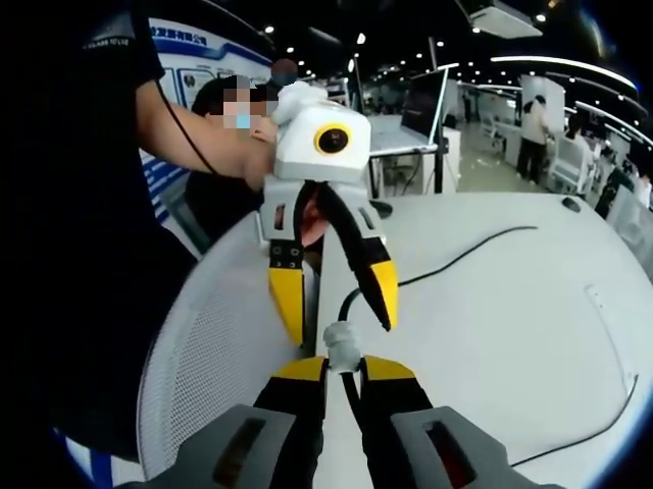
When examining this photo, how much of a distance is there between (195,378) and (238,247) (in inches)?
7.32

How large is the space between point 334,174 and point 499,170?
12.345 feet

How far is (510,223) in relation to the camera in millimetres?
429

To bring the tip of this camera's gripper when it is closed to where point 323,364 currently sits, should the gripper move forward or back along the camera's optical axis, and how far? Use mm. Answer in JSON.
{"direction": "back", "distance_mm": 27}

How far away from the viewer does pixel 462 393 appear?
0.192 meters

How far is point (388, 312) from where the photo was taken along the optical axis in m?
0.139

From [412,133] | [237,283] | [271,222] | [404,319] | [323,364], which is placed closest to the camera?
[323,364]

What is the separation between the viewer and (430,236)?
1.441 ft

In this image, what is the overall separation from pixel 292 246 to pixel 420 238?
0.365 metres

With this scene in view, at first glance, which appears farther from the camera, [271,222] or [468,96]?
[468,96]

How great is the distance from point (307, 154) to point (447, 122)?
17.582 ft

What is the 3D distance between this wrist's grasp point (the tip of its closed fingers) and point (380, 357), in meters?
0.167

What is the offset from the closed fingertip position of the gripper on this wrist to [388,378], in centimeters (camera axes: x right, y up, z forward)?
(1.8, 0.8, -4.6)

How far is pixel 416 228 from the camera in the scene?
46.8cm

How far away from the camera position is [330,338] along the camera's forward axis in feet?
0.392

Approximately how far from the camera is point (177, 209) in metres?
0.633

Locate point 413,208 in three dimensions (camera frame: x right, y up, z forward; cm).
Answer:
(20.7, 11.8, 54.0)

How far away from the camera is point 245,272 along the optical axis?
28.5 cm

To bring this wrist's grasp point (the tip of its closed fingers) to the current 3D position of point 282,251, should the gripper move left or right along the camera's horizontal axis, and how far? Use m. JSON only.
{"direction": "left", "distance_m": 0.039}

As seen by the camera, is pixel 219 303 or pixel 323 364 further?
pixel 219 303

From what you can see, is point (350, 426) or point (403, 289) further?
point (403, 289)

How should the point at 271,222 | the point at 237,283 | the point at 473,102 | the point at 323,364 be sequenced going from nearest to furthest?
the point at 323,364 < the point at 271,222 < the point at 237,283 < the point at 473,102

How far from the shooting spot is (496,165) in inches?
106.43

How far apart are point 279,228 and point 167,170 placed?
5.864 feet

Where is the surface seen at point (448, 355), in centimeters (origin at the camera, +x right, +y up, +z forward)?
(15.3, -13.9, 24.0)

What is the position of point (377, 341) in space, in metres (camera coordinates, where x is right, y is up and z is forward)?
(0.058, -0.125, 0.280)

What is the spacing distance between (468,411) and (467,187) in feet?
8.671
